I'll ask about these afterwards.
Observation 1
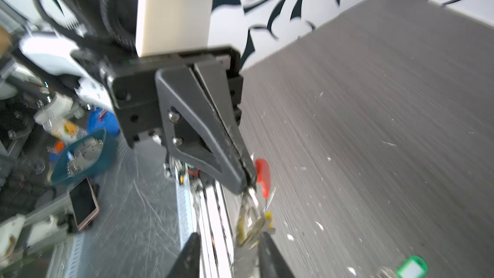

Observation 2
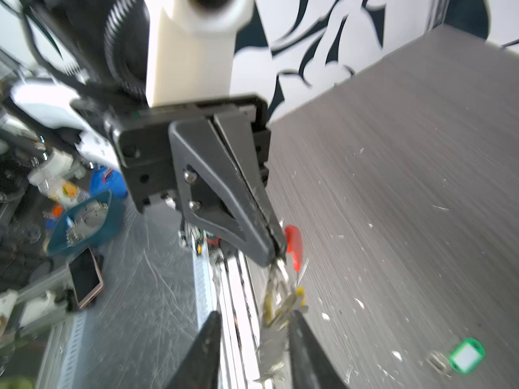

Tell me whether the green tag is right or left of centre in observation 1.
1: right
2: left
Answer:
1
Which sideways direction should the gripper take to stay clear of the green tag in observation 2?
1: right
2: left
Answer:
2
